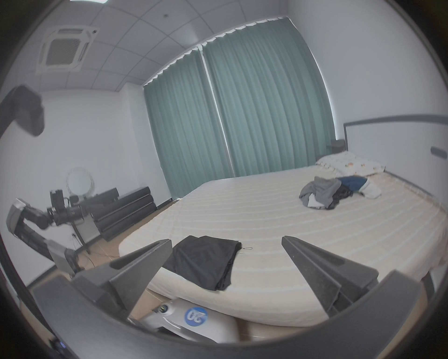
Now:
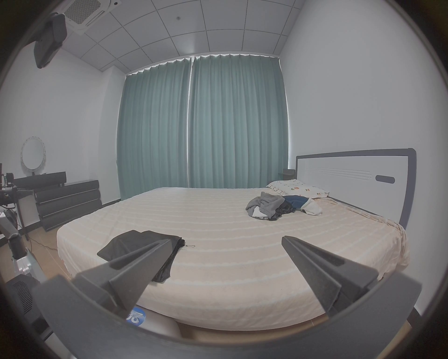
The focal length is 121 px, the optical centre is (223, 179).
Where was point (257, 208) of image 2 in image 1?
[312, 196]
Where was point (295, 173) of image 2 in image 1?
[345, 143]
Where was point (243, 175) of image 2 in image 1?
[288, 154]
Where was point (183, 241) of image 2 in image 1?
[240, 244]
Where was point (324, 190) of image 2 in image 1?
[380, 163]
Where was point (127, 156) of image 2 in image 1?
[169, 159]
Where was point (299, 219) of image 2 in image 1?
[358, 205]
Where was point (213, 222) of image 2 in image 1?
[267, 217]
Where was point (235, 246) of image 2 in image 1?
hidden
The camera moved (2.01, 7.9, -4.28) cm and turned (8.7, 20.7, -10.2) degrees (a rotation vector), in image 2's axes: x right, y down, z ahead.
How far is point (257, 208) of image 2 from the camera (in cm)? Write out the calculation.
Same point in image 1: (312, 196)
Lens distortion: too large to triangulate
Estimated depth ≈ 73.5 cm
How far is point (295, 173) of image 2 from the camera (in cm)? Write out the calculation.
Same point in image 1: (345, 143)
Lens distortion: too large to triangulate
Estimated depth ≈ 162.4 cm
